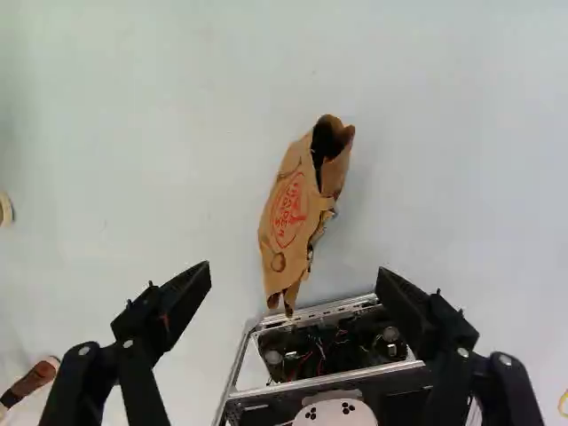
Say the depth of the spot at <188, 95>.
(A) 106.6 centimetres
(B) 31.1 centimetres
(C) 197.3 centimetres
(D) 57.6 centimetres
(D) 57.6 centimetres

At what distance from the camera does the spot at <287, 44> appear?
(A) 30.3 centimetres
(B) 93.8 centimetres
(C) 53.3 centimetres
(C) 53.3 centimetres

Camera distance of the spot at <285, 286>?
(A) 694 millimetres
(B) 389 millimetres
(B) 389 millimetres

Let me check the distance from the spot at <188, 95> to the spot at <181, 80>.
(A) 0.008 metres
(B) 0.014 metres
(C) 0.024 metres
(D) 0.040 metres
(D) 0.040 metres

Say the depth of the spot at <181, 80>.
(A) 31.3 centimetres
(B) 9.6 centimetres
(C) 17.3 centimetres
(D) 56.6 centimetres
(D) 56.6 centimetres

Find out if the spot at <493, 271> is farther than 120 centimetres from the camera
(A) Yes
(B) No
(B) No

